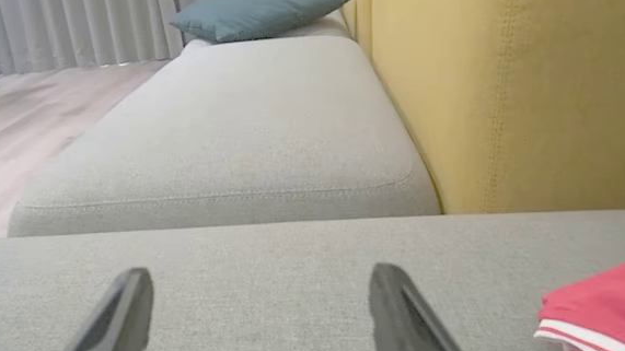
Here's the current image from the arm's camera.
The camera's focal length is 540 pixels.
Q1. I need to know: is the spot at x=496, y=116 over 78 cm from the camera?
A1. no

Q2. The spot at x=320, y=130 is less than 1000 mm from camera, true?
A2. yes

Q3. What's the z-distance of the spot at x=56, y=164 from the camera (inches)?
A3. The spot at x=56, y=164 sits about 28.9 in away.

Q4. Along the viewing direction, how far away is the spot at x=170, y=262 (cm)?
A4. Somewhere near 40.4 cm.

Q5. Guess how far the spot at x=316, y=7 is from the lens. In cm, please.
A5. About 177.6 cm from the camera.

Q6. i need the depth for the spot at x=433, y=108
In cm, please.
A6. It's about 73.0 cm away.

